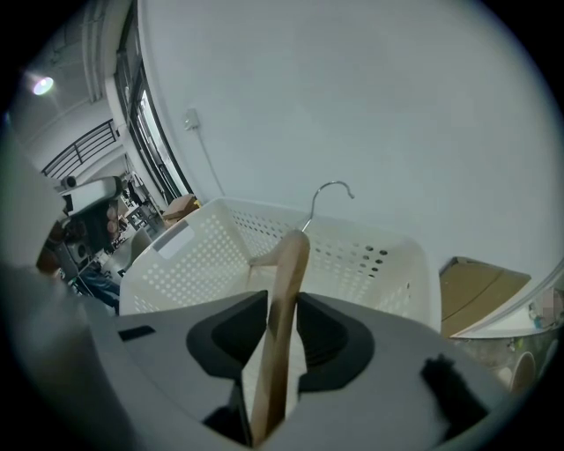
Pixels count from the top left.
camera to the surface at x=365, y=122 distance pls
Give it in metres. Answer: 0.216 metres
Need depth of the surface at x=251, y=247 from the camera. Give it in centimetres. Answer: 32.3 centimetres
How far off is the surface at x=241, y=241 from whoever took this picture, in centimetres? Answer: 32.9 centimetres
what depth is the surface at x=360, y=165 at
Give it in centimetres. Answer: 28.2 centimetres
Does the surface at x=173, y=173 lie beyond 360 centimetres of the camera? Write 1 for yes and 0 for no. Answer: 0
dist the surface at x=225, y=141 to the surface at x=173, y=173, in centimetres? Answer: 183.2 centimetres
